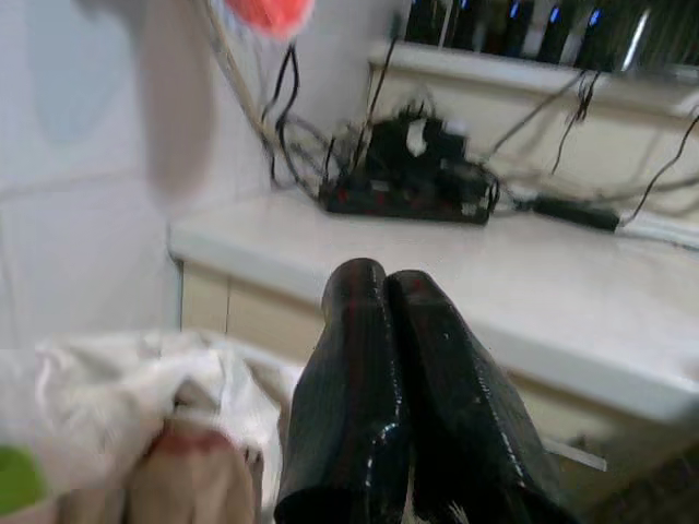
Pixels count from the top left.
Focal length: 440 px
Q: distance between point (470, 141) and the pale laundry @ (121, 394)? Measured in 3D, the distance from point (470, 141) to the pale laundry @ (121, 394) is 68.5 centimeters.
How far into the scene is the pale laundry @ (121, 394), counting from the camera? The pale laundry @ (121, 394) has a depth from the camera of 28.5 centimeters.
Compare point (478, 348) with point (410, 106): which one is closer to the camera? For point (478, 348) versus point (410, 106), closer to the camera is point (478, 348).
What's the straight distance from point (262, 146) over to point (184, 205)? The distance from point (262, 146) to point (184, 205) is 14.7 centimeters.
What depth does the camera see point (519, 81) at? The camera's distance to point (519, 81) comes out to 73.8 centimeters.
